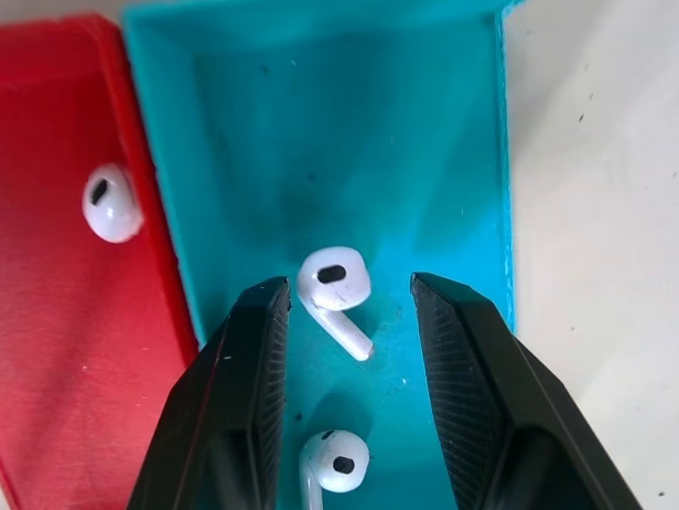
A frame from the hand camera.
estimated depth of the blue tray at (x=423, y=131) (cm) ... 10.6
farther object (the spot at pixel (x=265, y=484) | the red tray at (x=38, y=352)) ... red tray at (x=38, y=352)
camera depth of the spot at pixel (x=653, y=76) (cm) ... 10.9
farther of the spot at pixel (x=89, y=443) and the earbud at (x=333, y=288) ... spot at pixel (x=89, y=443)
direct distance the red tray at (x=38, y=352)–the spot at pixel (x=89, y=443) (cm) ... 3.1
